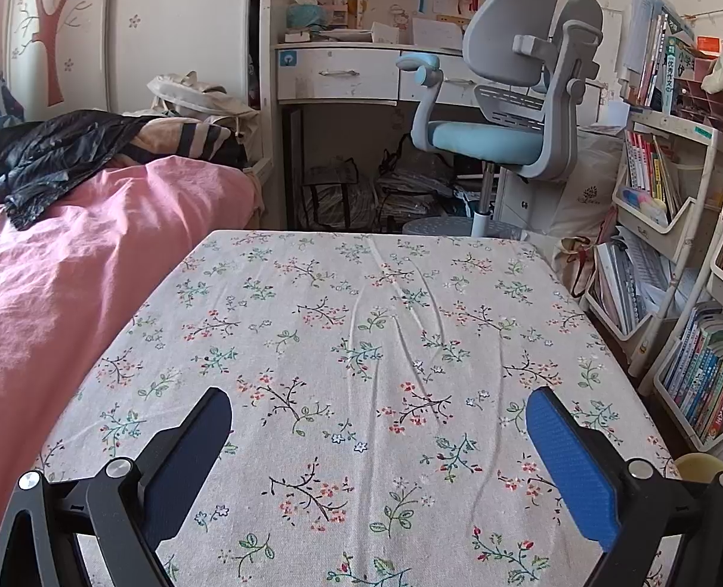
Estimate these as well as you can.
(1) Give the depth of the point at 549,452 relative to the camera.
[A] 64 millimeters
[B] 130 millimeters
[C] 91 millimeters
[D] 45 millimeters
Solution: [C]
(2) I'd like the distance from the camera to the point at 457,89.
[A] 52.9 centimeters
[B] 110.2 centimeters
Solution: [B]
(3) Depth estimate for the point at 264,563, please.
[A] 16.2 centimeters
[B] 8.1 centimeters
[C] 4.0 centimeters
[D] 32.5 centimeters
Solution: [A]
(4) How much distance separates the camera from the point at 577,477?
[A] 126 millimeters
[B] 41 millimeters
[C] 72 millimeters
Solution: [C]
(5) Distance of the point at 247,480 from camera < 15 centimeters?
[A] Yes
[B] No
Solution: [B]
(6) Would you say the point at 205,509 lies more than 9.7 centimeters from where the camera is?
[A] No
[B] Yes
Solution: [B]
